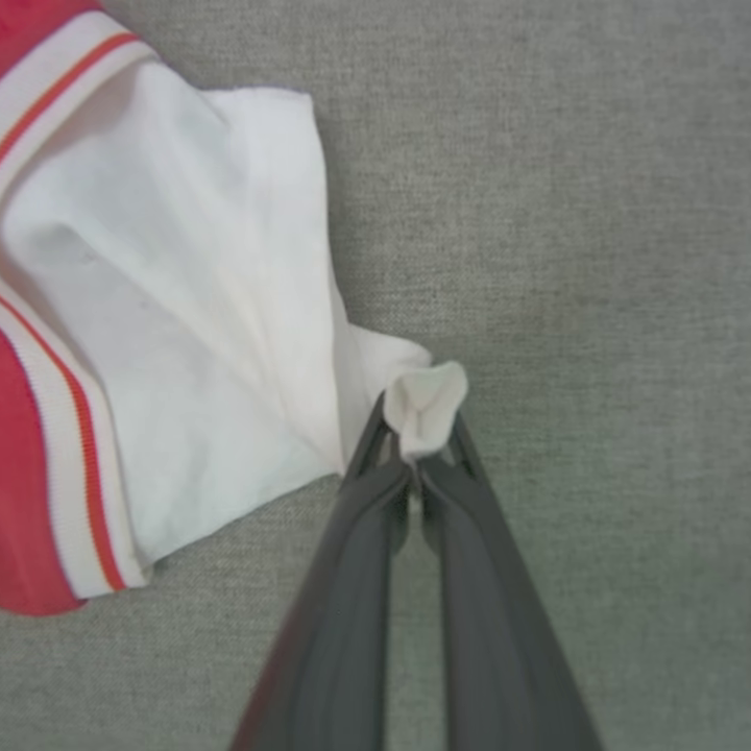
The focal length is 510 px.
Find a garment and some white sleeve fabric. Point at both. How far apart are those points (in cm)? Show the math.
Garment: at (62, 368), depth ≈ 11.9 cm
White sleeve fabric: at (164, 225), depth ≈ 11.4 cm
Difference across the image ≈ 4.2 cm
Depth difference = 11.9 - 11.4 = 0.5 cm
Straight-line distance = sqrt(difference across the image^2 + depth difference^2) = sqrt(4.2^2 + 0.5^2) = 4.2 cm
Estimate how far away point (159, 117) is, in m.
0.111
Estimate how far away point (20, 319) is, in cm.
11.7
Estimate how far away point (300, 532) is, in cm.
12.6
